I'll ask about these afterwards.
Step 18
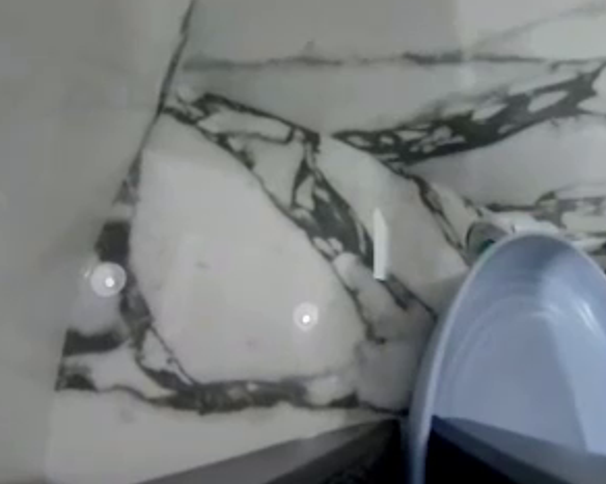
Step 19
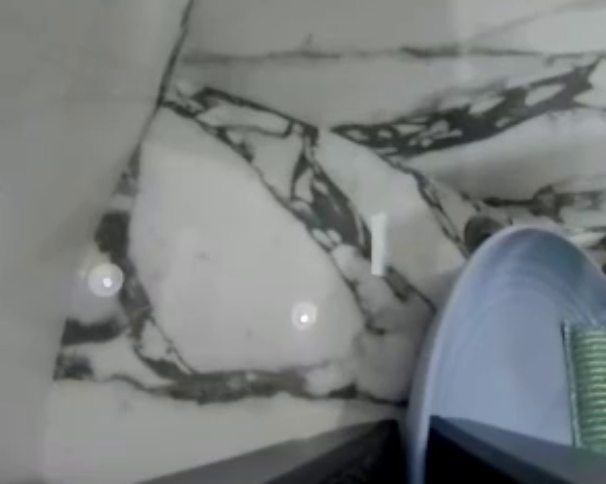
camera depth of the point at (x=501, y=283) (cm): 13.6
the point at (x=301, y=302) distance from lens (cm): 11.2
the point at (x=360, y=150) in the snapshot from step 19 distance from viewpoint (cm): 16.2
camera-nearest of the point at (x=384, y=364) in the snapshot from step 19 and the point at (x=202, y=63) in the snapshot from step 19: point at (x=384, y=364) in the snapshot from step 19
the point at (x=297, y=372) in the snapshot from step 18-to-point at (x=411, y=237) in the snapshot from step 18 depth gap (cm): 4.6
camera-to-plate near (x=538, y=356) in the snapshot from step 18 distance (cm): 13.2
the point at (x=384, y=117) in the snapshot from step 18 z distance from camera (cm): 14.1
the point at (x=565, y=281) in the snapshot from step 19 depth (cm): 15.0
